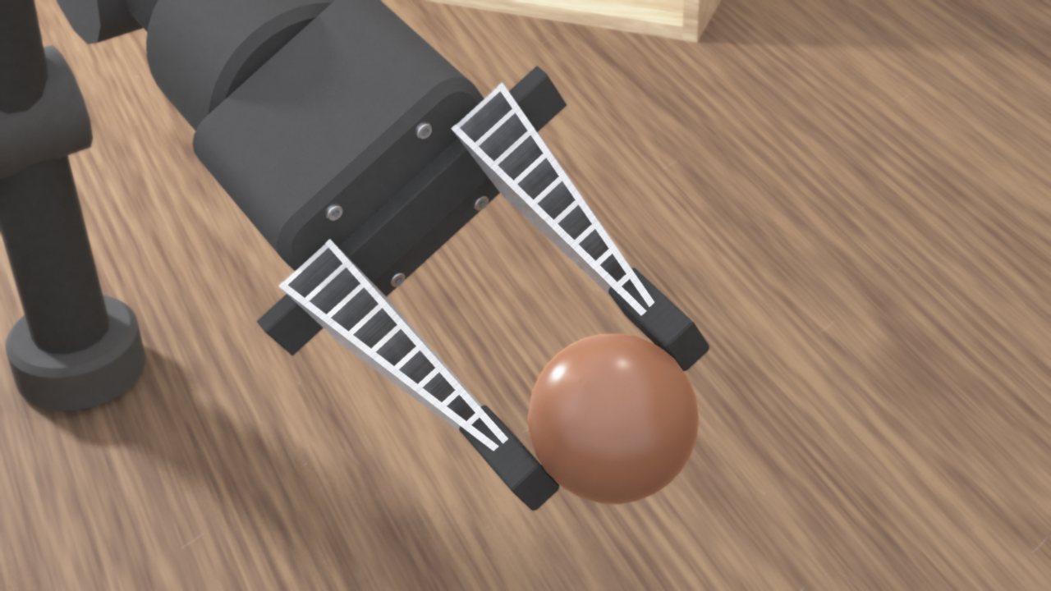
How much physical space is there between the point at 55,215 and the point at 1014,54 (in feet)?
2.52

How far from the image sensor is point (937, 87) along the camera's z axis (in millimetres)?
1224

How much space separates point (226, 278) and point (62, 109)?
229mm

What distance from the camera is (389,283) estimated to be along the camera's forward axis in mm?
471

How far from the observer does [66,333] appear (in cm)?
93.8

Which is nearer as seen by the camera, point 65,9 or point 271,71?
point 271,71

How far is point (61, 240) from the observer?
90.2cm

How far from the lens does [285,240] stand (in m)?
0.44

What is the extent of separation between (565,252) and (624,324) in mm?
574

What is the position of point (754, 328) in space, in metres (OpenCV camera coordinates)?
(0.146, 0.021, 1.002)

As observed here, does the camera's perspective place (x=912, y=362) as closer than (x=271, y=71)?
No

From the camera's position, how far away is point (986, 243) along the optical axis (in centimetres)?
106.5

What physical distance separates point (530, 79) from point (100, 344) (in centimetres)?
57.3

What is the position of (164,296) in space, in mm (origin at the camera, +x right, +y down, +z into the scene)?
(-240, 1, 1045)

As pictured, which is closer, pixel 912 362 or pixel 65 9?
pixel 65 9

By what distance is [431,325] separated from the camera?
3.326ft

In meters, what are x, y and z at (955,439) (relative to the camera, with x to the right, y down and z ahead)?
(0.251, 0.084, 0.918)

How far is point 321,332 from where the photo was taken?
101.2 cm

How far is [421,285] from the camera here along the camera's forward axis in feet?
3.44

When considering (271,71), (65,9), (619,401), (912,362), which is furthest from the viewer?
(912,362)

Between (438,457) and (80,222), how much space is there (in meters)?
0.25

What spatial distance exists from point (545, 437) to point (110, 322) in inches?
25.26

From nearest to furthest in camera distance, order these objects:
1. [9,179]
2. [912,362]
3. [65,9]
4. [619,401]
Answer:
[619,401]
[65,9]
[9,179]
[912,362]
